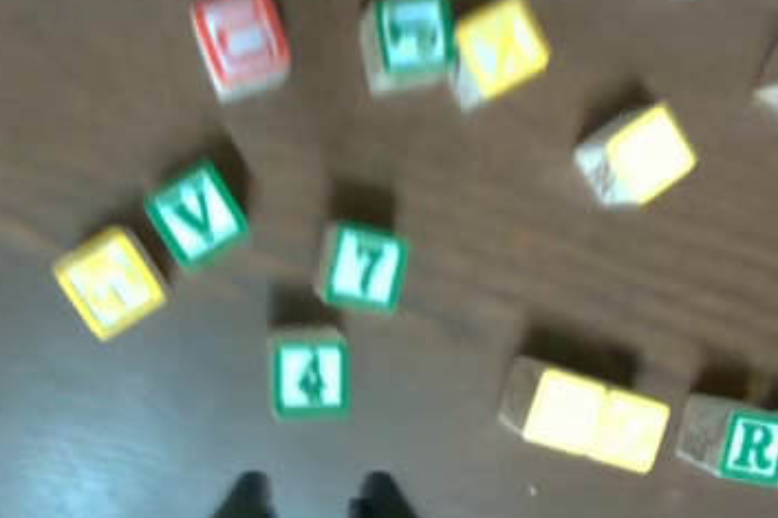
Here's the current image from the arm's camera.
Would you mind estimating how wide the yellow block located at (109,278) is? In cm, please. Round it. 3 cm
